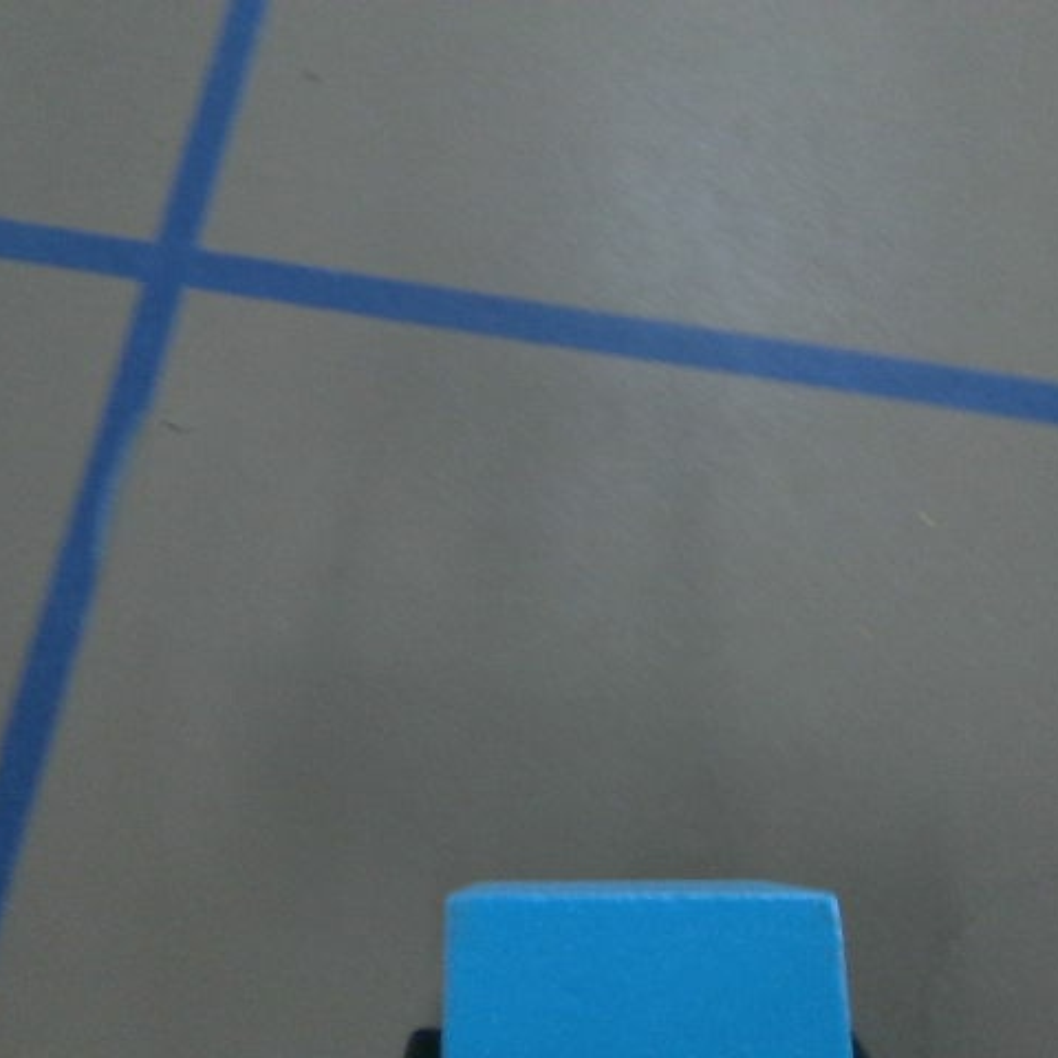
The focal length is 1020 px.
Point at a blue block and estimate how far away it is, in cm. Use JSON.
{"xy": [558, 968], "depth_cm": 12.1}
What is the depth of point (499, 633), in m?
0.209
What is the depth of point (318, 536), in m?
0.215
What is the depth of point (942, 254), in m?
0.239
